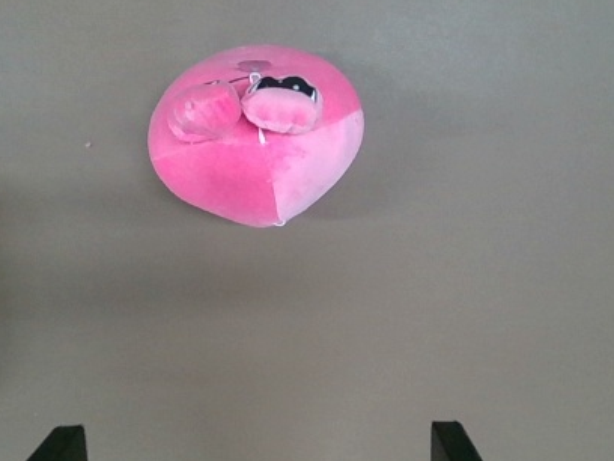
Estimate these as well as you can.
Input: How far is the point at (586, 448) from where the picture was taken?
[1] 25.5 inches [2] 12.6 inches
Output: 1
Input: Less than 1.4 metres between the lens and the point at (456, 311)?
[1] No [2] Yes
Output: 2
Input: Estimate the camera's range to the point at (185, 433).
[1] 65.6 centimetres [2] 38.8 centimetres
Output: 1
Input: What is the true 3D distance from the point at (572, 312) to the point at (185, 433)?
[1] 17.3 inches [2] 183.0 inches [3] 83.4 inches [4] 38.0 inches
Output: 1
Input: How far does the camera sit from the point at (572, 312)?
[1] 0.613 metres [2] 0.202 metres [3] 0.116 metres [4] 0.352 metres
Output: 1
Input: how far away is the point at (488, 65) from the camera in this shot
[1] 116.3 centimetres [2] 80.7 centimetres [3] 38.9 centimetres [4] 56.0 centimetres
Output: 4
